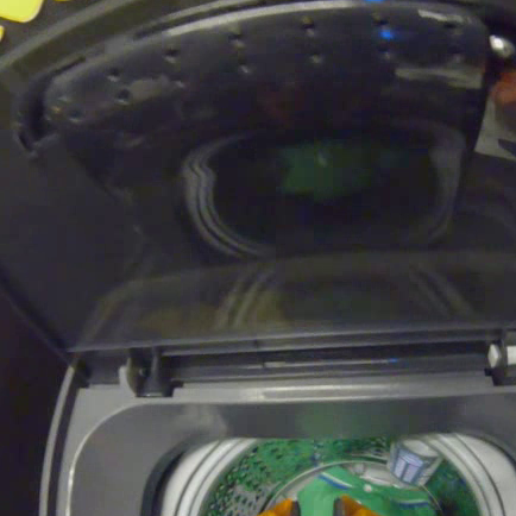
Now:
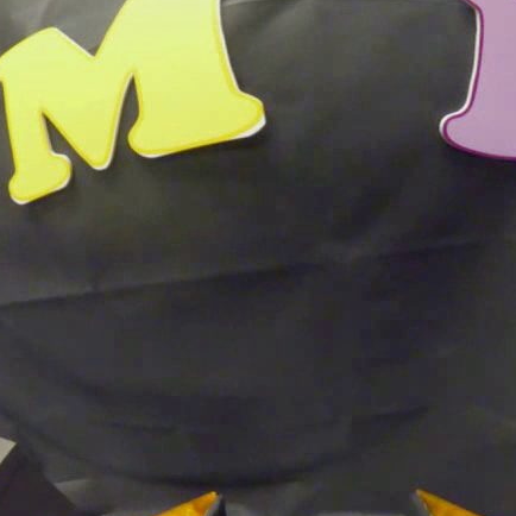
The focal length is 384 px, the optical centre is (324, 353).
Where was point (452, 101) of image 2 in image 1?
out of view
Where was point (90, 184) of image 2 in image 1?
[18, 35]
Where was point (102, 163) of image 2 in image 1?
[30, 16]
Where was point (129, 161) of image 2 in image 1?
[51, 7]
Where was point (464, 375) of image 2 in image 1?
hidden
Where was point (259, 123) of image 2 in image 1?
out of view
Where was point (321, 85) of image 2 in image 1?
out of view
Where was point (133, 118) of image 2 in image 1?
out of view
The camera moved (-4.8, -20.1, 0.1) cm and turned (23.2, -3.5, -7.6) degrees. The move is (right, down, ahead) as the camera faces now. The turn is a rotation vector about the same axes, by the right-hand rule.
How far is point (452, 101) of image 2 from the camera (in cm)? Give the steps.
Match in image 1: out of view, so can't triangulate
Depth by eye ≈ 29.5 cm
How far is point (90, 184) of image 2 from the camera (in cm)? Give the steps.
Match in image 1: (18, 35)
Lens distortion: too large to triangulate
Depth by eye ≈ 34.4 cm
